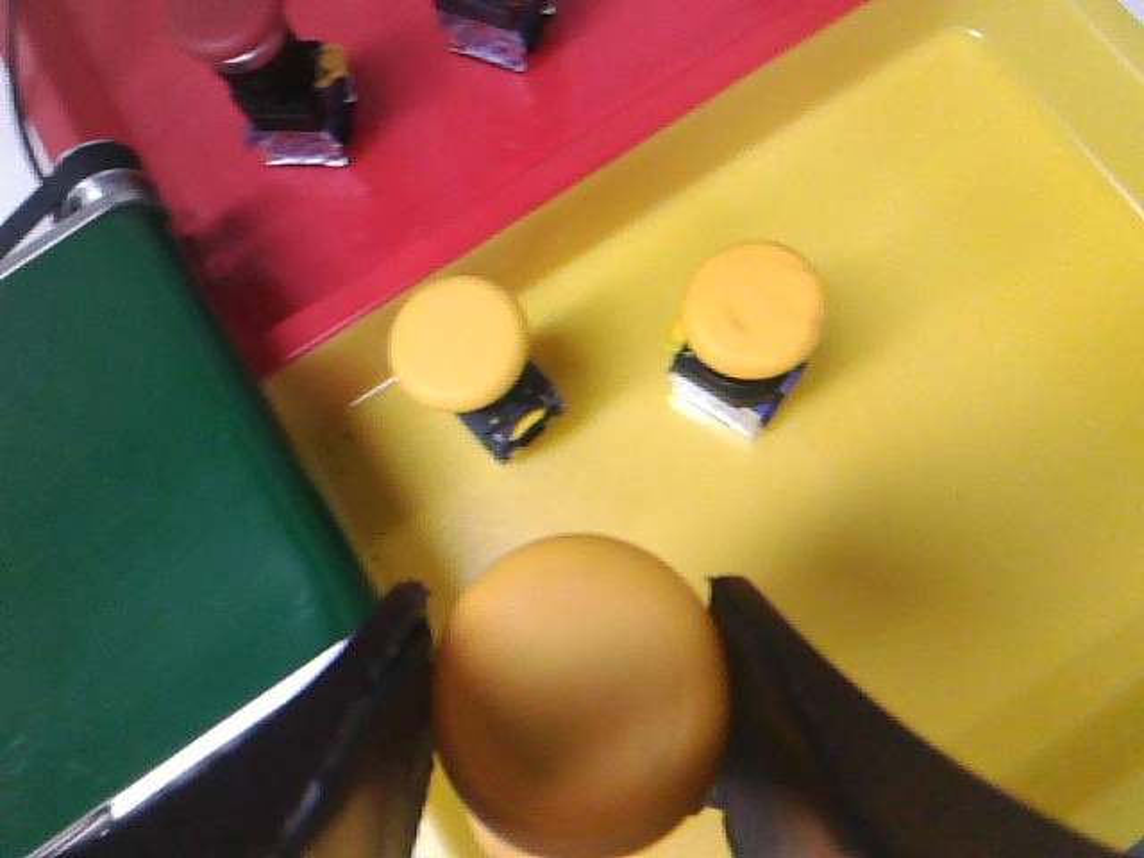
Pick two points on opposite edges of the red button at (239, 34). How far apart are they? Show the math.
Actual size ≈ 3.2 cm
Edge pixels: (176, 34), (285, 34)
Apparent size = 285 - 176 = 109 px
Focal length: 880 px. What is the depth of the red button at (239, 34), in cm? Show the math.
Depth = focal length × actual size / apparent size = 880 × 3.2 / 109 = 25.8 cm
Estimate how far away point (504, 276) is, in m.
0.307
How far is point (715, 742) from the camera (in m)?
0.096
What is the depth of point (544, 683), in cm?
9.8
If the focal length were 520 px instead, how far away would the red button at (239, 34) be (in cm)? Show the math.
Depth = focal length × actual size / apparent size = 520 × 3.2 / 109 = 15.3 cm
